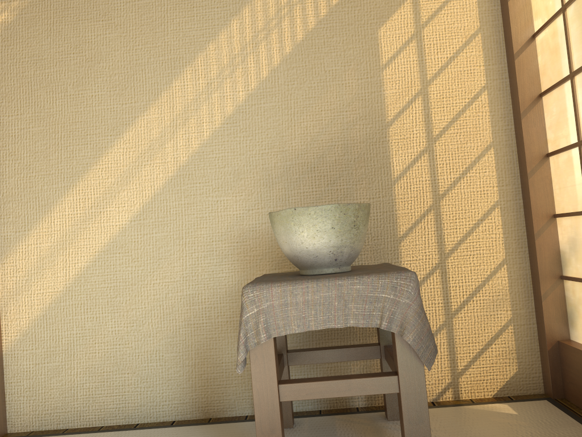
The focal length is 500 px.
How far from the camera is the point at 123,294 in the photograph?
2211mm

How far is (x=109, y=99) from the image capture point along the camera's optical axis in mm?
2253

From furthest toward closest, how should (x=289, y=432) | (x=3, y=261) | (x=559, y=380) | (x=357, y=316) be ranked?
(x=3, y=261) > (x=559, y=380) > (x=289, y=432) > (x=357, y=316)

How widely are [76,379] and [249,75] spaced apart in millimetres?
1530

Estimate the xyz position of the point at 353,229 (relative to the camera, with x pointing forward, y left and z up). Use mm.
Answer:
(1638, -202, -36)

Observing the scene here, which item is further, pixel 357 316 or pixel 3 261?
pixel 3 261

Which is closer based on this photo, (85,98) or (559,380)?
(559,380)

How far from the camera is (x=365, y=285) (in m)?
1.50

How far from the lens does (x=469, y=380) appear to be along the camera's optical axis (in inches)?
83.3

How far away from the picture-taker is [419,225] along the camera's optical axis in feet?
7.07

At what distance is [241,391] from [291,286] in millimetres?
874

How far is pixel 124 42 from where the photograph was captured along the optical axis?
7.42 feet

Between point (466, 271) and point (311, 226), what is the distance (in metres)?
0.88

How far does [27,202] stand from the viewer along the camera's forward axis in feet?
7.39

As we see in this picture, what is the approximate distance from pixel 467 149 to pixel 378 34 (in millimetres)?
633

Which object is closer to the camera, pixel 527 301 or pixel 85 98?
pixel 527 301

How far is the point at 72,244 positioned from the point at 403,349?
152 cm

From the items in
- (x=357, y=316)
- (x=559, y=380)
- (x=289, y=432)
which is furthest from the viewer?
(x=559, y=380)

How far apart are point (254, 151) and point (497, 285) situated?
1.18 meters

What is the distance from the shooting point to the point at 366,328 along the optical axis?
2.15 m

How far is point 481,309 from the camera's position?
2127 mm

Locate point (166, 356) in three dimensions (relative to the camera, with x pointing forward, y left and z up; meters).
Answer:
(2.19, 0.54, -0.60)

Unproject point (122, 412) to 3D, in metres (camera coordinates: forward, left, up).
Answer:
(2.19, 0.73, -0.84)
